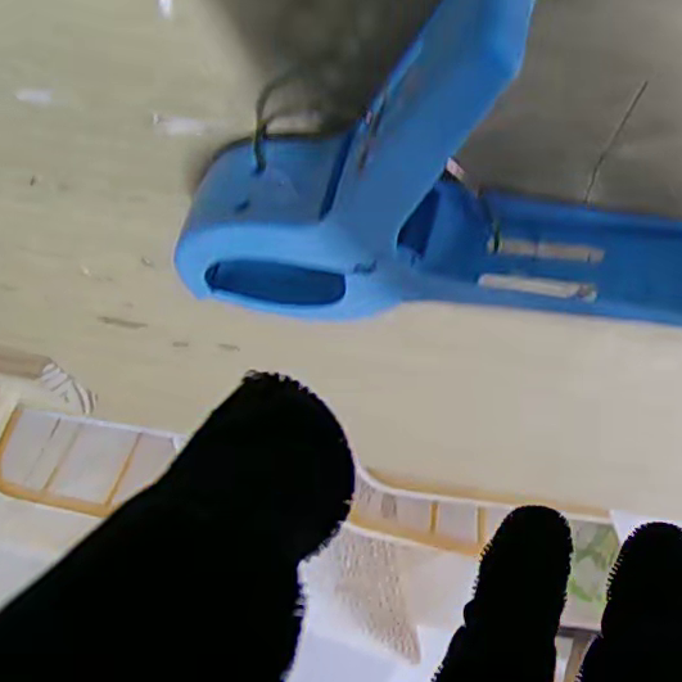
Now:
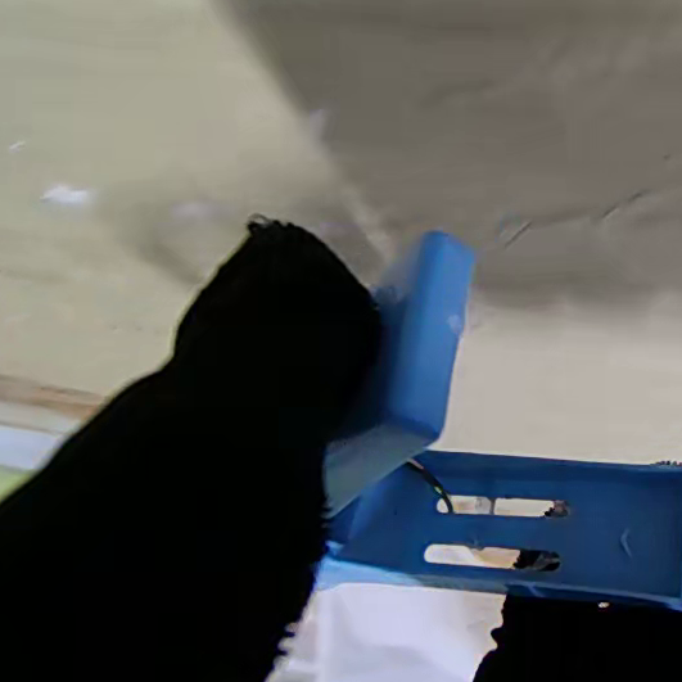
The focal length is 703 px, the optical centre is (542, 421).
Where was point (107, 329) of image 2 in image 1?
out of view
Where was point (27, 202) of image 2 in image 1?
out of view
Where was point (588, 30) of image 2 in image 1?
out of view
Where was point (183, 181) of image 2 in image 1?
[13, 56]
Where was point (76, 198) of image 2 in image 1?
out of view
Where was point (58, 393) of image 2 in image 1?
out of view
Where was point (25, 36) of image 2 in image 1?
out of view
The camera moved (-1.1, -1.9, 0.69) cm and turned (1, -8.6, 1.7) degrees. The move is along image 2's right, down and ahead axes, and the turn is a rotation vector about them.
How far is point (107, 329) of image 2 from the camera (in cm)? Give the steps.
In image 1: out of view, so can't triangulate
Depth ≈ 28.6 cm
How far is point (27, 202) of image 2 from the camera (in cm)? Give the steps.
In image 1: out of view, so can't triangulate
Depth ≈ 19.5 cm
